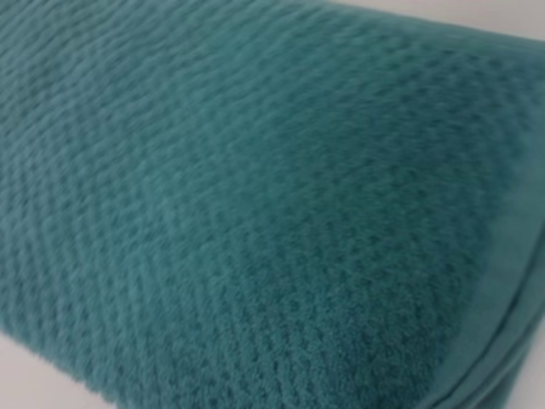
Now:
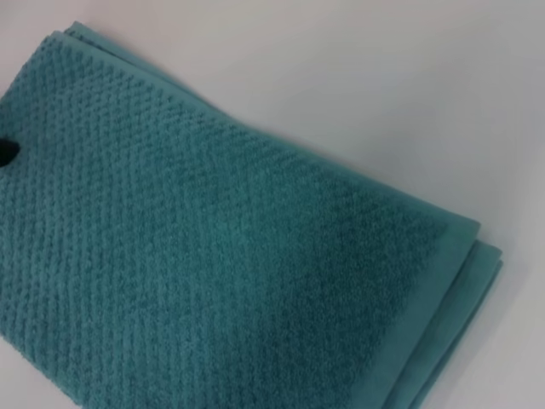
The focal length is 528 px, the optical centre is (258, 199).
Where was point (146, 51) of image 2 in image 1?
out of view
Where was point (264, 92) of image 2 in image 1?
out of view
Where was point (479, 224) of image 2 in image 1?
out of view
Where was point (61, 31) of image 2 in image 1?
out of view
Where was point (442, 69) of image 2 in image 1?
out of view
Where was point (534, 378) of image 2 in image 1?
out of view
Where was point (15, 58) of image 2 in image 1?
out of view
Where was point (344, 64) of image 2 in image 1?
out of view
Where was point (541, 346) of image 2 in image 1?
out of view
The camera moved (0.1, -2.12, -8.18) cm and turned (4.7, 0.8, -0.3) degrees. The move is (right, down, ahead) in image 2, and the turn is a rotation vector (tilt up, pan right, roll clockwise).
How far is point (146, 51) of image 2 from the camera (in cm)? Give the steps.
Match in image 1: out of view, so can't triangulate
Estimated depth ~ 32.0 cm
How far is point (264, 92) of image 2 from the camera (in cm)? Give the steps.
Match in image 1: out of view, so can't triangulate
Estimated depth ~ 30.2 cm
